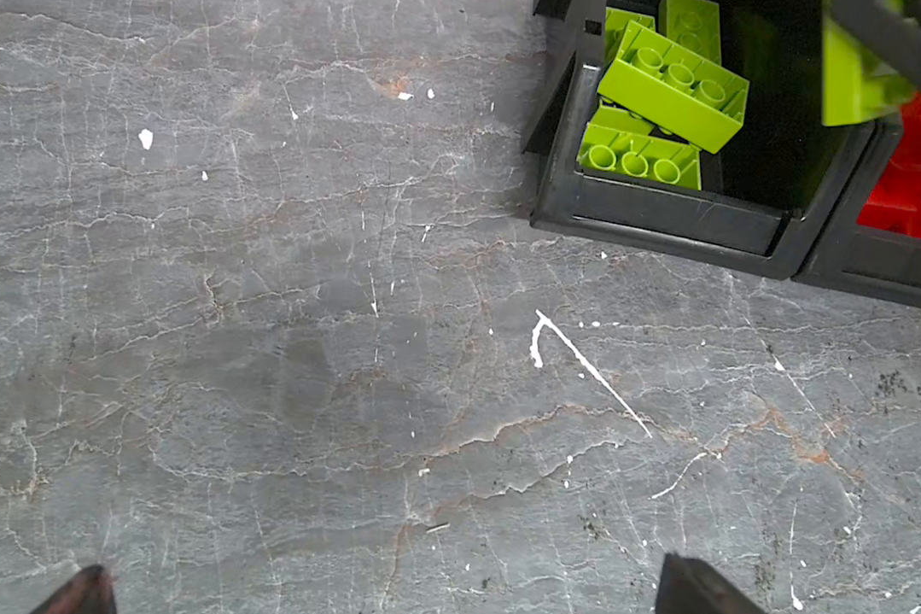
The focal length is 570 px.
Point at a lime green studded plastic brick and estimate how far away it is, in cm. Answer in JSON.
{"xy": [673, 86], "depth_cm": 26.5}
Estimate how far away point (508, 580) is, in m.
0.223
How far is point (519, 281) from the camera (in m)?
0.271
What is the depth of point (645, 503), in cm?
23.9
